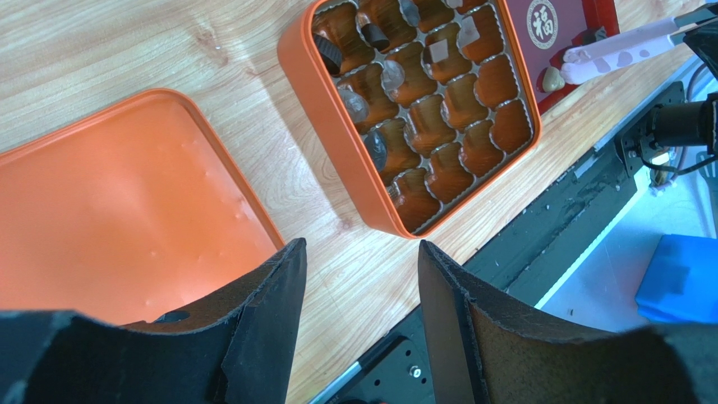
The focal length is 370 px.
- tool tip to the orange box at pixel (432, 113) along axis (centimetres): 17.9
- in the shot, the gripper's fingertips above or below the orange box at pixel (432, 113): below
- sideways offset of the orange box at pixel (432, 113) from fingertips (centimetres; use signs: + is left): -5.8
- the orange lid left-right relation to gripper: left
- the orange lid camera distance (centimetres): 23.7
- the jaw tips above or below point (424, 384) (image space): above
